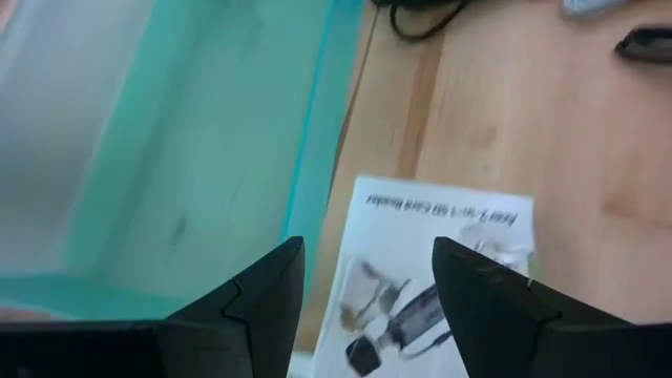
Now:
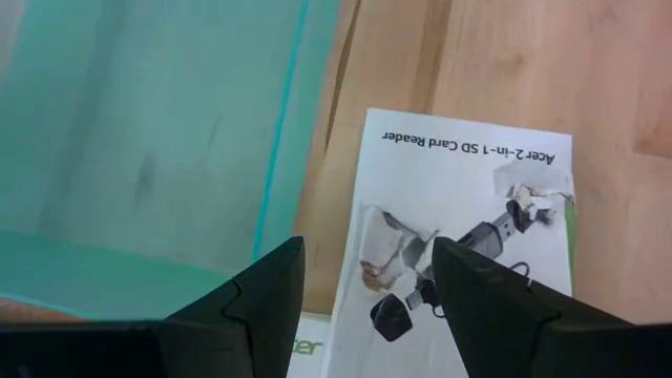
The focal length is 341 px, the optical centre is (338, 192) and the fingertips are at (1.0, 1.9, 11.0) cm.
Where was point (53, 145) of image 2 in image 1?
[113, 202]
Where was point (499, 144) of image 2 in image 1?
[467, 205]
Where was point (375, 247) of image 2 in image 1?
[354, 293]
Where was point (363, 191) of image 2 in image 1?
[348, 245]
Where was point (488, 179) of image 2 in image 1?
[456, 235]
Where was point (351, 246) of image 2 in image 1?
[334, 292]
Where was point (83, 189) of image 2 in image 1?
[130, 239]
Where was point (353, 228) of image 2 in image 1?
[337, 276]
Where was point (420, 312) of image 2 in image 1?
[389, 352]
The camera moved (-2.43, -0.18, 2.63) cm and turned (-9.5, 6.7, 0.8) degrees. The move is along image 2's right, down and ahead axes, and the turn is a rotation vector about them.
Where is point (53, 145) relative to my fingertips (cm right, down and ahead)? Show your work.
Same point in image 1: (113, 202)
Lens distortion: small
With the camera's turn undone = (113, 202) rotated by (9.5, -6.7, -0.8) degrees = (48, 147)
Parallax in x = 48 − 53 = -5 px, too small to triangulate
Depth ≈ 17.2 cm
Right of the camera ≈ -14.6 cm
Down from the camera ≈ -2.4 cm
From the fingertips = (right, down, depth) − fingertips = (-14.6, -2.4, 17.2) − (1.0, 1.9, 11.0) = (-15.6, -4.3, 6.2) cm
Between the fingers? no
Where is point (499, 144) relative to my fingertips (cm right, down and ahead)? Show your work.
Same point in image 1: (467, 205)
Lens distortion: small
With the camera's turn undone = (467, 205) rotated by (9.5, -6.7, -0.8) degrees = (424, 147)
Parallax in x = 424 − 499 = -75 px
Pixels from centre = 424 − 338 = 86 px
Depth = (focal length × move right − pixels from centre × move ahead) / parallax = (341 × (-2.43) − 86 × 2.63) / (-75) = (-828.63 − 226.18) / (-75) = -1054.81 / (-75) = 14.1 cm
Right of the camera = (x − centre x) × depth / focal length = (499 − 338) × 14.1 / 341 = 6.7 cm
Down from the camera = (y − centre y) × depth / focal length = (144 − 192) × 14.1 / 341 = -2.0 cm
From the fingertips = (right, down, depth) − fingertips = (6.7, -2.0, 14.1) − (1.0, 1.9, 11.0) = (5.7, -3.9, 3.1) cm
Between the fingers? no
